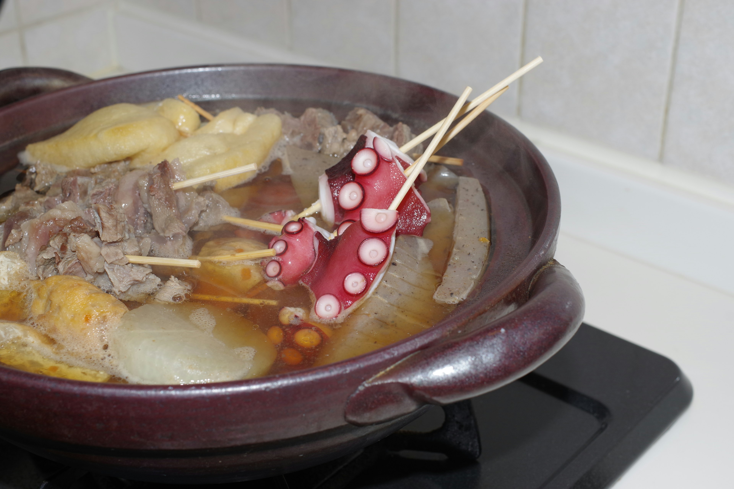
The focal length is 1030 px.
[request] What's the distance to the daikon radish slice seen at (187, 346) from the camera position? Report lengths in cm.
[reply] about 49.5 cm
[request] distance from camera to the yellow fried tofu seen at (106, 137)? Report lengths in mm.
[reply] about 620 mm
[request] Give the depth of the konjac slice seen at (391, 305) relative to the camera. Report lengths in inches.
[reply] about 20.7 in
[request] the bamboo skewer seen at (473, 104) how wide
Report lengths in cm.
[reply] about 0.3 cm
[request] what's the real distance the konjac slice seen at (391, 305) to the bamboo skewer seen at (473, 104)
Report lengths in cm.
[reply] about 12.5 cm
